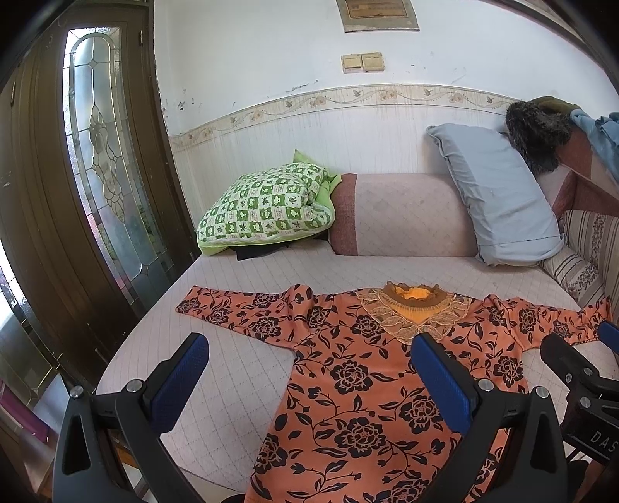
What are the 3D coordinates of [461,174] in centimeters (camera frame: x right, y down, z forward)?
(49.8, -29.7, 61.5)

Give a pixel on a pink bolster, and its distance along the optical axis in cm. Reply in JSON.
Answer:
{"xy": [402, 213], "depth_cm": 71.7}

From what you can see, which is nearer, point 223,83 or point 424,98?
point 424,98

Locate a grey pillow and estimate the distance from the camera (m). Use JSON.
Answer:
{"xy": [499, 193], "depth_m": 0.526}

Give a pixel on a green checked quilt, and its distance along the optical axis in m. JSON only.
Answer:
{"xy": [267, 201], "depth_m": 0.699}

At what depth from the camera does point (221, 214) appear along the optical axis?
0.78m

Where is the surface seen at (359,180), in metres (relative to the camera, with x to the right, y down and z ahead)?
(0.194, -0.324, 0.847)

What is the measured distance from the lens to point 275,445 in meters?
0.29

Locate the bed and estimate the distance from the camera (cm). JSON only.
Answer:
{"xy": [240, 371], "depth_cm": 43.4}

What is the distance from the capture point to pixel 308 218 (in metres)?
0.67

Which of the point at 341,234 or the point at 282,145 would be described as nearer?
the point at 341,234

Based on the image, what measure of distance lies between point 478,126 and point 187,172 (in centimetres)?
150.1

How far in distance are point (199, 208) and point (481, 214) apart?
139.3 cm

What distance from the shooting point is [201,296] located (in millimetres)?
669

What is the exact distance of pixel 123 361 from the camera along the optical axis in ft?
1.53

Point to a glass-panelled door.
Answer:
(104, 163)

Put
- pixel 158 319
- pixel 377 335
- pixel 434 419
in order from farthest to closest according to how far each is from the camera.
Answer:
pixel 158 319 → pixel 377 335 → pixel 434 419

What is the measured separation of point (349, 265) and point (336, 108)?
67.3cm

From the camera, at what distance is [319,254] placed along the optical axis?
0.80 meters

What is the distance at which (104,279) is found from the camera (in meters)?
0.75

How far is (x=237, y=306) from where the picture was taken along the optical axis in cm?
61.1
